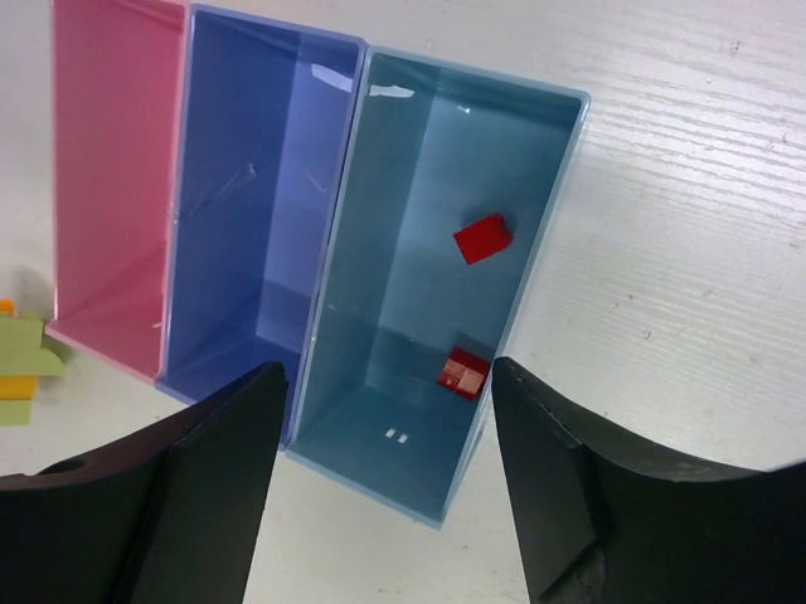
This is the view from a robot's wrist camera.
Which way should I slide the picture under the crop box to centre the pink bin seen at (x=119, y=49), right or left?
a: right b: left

a

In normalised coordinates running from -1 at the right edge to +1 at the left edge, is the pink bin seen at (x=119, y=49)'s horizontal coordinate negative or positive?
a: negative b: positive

b

